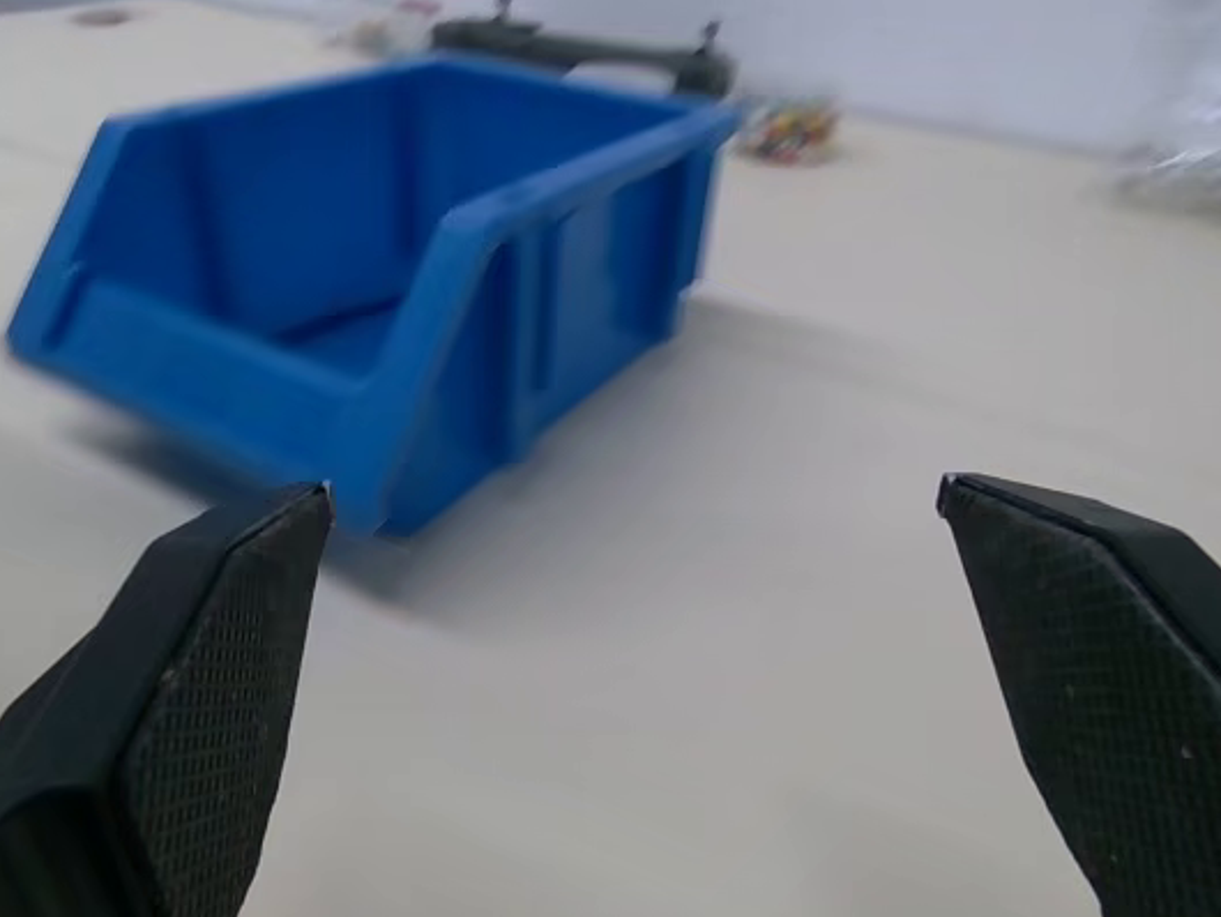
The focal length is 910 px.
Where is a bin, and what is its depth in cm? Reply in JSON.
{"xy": [528, 217], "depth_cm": 19.1}
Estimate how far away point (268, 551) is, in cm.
8.1
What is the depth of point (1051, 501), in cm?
8.6
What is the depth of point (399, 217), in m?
0.309
